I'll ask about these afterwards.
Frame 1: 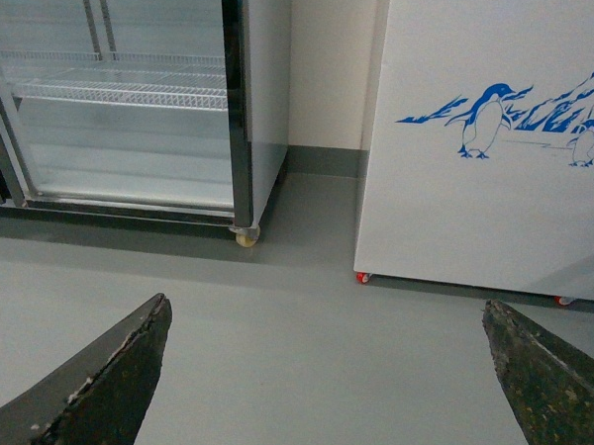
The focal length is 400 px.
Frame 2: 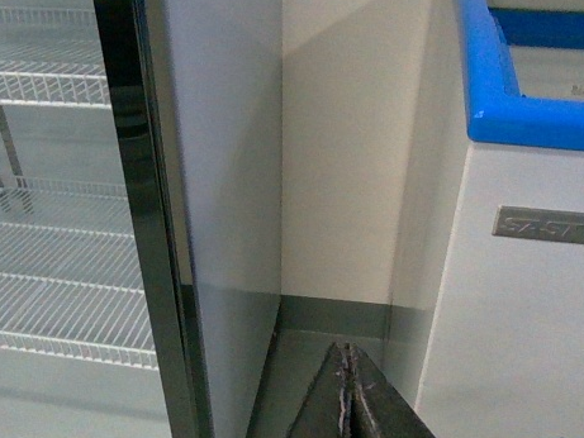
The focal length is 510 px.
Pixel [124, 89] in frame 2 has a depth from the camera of 36.0 cm.
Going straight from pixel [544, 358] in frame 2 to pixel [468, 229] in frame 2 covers 14.5 cm.
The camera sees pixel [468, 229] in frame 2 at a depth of 36.5 cm.
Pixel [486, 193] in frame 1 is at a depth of 68.9 cm.
